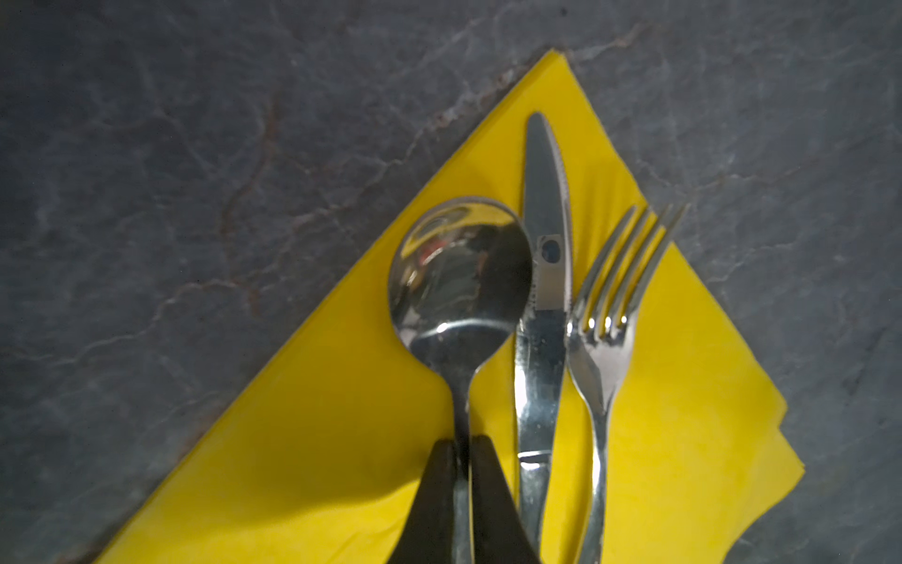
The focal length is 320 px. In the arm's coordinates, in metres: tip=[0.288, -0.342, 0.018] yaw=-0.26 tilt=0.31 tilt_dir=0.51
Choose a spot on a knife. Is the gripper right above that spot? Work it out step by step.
Knife: pixel (540, 357)
Spot straight below the gripper: (452, 456)
Offset right in the image ≈ 0.024 m
Offset up in the image ≈ 0.030 m
Image right, in the arm's axes = (cos(yaw), sin(yaw)) = (cos(-0.26), sin(-0.26)) = (0.966, -0.257)
Image up, in the arm's axes = (-sin(yaw), cos(yaw)) = (0.257, 0.966)
Move = offset right × image right + offset up × image up = 0.024 × (0.966, -0.257) + 0.030 × (0.257, 0.966) = (0.031, 0.023) m
Goal = tip + move = (0.288, -0.342) + (0.031, 0.023) = (0.319, -0.319) m
Distance to move = √(0.031² + 0.023²) = 0.039 m
Lined up (within 0.02 m)? 0.039 ≥ 0.02, so no
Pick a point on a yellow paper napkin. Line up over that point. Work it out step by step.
Yellow paper napkin: pixel (296, 482)
Spot straight below the gripper: (452, 456)
Offset right in the image ≈ -0.043 m
Offset up in the image ≈ 0.000 m
Image right, in the arm's axes = (cos(yaw), sin(yaw)) = (cos(-0.26), sin(-0.26)) = (0.966, -0.257)
Image up, in the arm's axes = (-sin(yaw), cos(yaw)) = (0.257, 0.966)
Move = offset right × image right + offset up × image up = -0.043 × (0.966, -0.257) + 0.000 × (0.257, 0.966) = (-0.042, 0.011) m
Goal = tip + move = (0.288, -0.342) + (-0.042, 0.011) = (0.246, -0.331) m
Distance to move = √((-0.042)² + 0.011²) = 0.043 m
Lined up to begin with (within 0.02 m)? 0.043 ≥ 0.02, so no
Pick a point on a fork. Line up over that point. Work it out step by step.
Fork: pixel (599, 347)
Spot straight below the gripper: (452, 456)
Offset right in the image ≈ 0.043 m
Offset up in the image ≈ 0.031 m
Image right, in the arm's axes = (cos(yaw), sin(yaw)) = (cos(-0.26), sin(-0.26)) = (0.966, -0.257)
Image up, in the arm's axes = (-sin(yaw), cos(yaw)) = (0.257, 0.966)
Move = offset right × image right + offset up × image up = 0.043 × (0.966, -0.257) + 0.031 × (0.257, 0.966) = (0.050, 0.019) m
Goal = tip + move = (0.288, -0.342) + (0.050, 0.019) = (0.338, -0.323) m
Distance to move = √(0.050² + 0.019²) = 0.053 m
Lined up to begin with (within 0.02 m)? 0.053 ≥ 0.02, so no
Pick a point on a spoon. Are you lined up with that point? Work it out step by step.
Spoon: pixel (462, 265)
Spot straight below the gripper: (452, 456)
Offset right in the image ≈ 0.000 m
Offset up in the image ≈ 0.057 m
Image right, in the arm's axes = (cos(yaw), sin(yaw)) = (cos(-0.26), sin(-0.26)) = (0.966, -0.257)
Image up, in the arm's axes = (-sin(yaw), cos(yaw)) = (0.257, 0.966)
Move = offset right × image right + offset up × image up = 0.000 × (0.966, -0.257) + 0.057 × (0.257, 0.966) = (0.015, 0.055) m
Goal = tip + move = (0.288, -0.342) + (0.015, 0.055) = (0.303, -0.287) m
Distance to move = √(0.015² + 0.055²) = 0.057 m
Lined up (within 0.02 m)? 0.057 ≥ 0.02, so no
